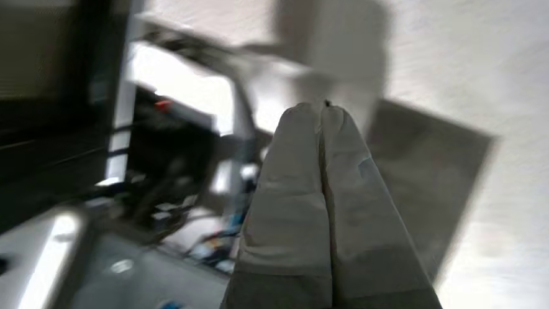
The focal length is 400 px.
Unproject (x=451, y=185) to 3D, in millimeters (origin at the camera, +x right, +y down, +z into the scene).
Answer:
(159, 28, 357)

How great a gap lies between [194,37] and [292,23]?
83 millimetres

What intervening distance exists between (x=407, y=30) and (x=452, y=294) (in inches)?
9.87

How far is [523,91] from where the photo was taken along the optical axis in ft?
1.11

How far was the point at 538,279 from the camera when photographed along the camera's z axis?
381 millimetres

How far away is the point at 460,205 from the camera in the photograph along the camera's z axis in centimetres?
36.1

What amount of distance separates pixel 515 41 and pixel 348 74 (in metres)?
0.14

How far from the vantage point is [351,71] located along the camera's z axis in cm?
33.5

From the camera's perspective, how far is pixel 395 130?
0.35m

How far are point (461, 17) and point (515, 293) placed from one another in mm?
266

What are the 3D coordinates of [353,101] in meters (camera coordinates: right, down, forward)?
(0.067, -0.046, 0.340)

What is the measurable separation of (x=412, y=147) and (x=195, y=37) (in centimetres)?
21.0

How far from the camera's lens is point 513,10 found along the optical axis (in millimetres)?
329

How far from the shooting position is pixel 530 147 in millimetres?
348

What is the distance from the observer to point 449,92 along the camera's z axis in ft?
1.11

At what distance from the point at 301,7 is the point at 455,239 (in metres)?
0.25

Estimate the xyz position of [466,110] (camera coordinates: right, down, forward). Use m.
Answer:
(0.165, -0.038, 0.340)

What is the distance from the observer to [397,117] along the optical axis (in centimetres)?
34.4
